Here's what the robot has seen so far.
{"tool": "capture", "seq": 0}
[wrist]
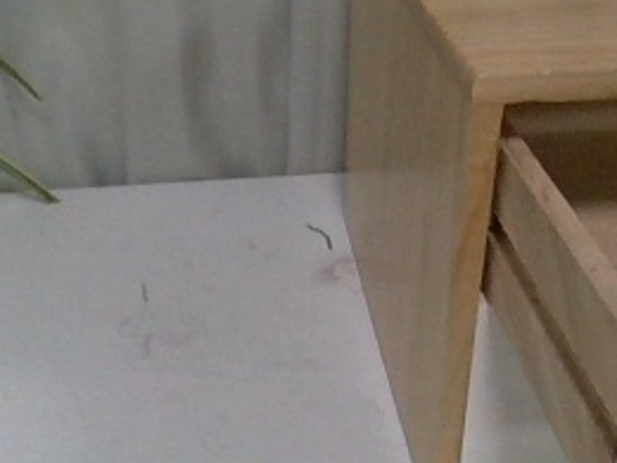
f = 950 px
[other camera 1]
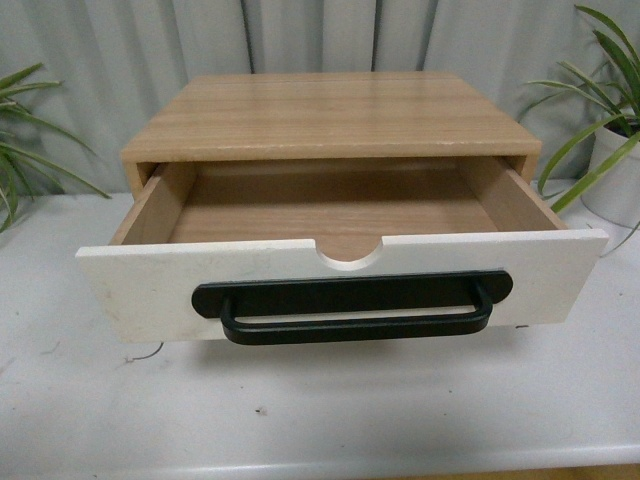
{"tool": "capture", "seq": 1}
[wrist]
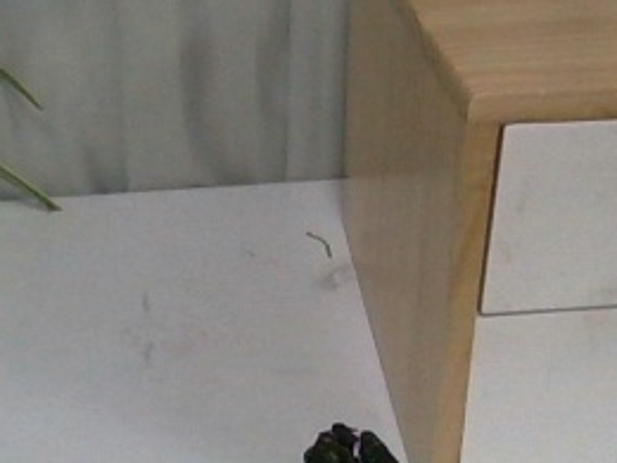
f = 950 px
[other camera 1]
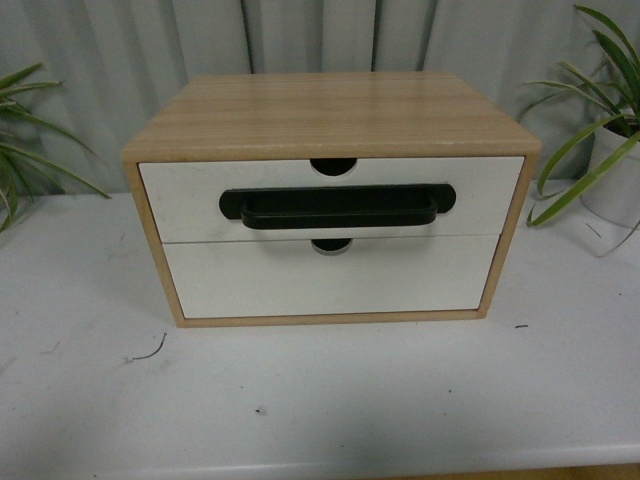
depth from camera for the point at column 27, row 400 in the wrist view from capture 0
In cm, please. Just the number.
48.0
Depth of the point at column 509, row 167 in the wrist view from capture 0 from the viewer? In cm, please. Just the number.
32.8
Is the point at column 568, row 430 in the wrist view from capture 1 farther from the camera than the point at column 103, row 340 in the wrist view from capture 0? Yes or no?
No
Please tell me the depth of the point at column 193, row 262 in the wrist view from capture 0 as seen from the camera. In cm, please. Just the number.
59.0
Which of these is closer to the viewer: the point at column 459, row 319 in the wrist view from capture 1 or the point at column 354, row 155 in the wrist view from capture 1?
point at column 459, row 319 in the wrist view from capture 1
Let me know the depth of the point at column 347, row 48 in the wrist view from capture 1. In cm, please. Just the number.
57.4
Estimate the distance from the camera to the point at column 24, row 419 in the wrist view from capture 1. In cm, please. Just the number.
47.8
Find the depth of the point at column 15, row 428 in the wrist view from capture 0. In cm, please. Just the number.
46.2
